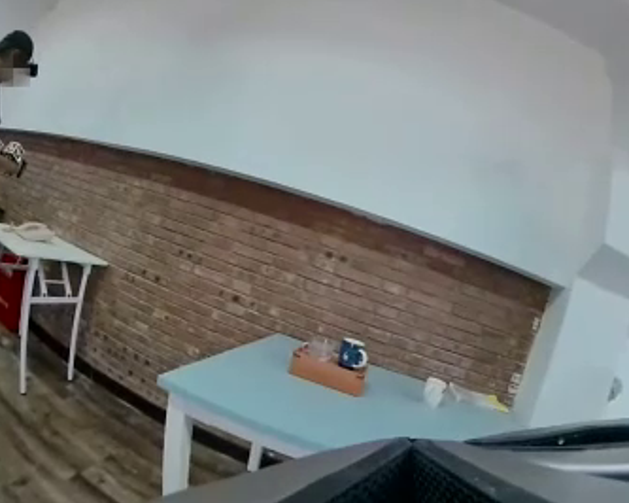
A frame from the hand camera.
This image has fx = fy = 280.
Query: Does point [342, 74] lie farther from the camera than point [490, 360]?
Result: yep
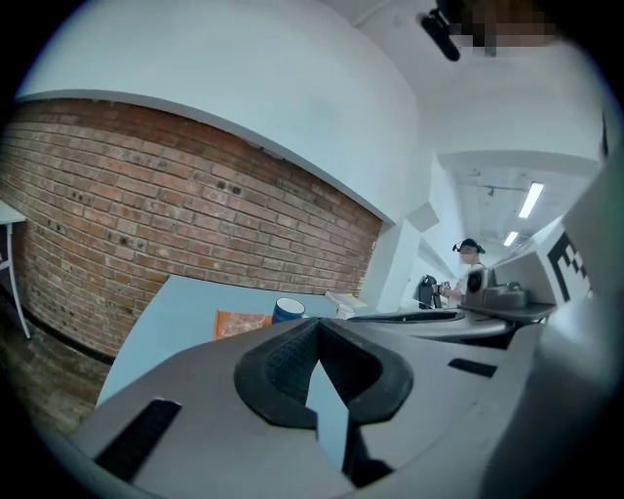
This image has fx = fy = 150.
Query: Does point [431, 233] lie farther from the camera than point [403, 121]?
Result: yep
